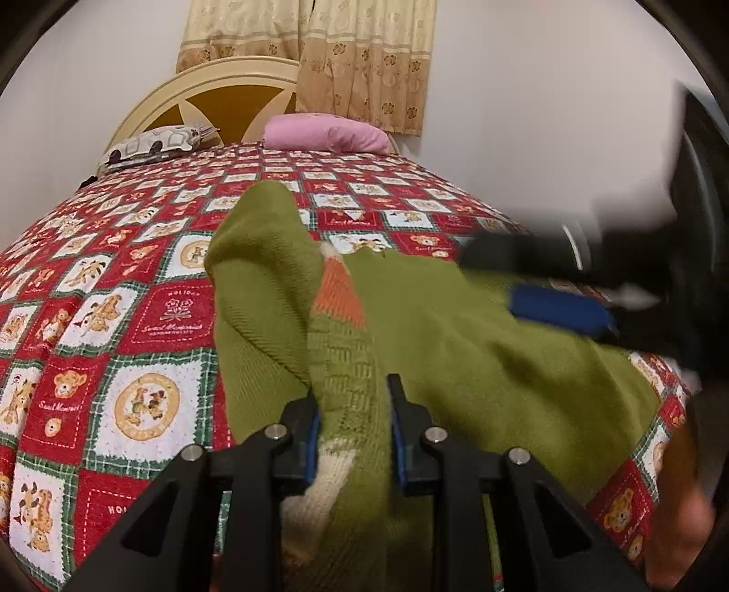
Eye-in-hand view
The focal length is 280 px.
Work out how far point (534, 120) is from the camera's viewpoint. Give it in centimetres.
108.6 cm
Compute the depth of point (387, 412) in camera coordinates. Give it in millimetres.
89 mm
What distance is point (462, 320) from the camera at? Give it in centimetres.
19.9 cm
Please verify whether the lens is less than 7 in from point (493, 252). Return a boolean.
true
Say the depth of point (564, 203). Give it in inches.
42.9 in
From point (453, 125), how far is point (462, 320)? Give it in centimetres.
186.4 cm
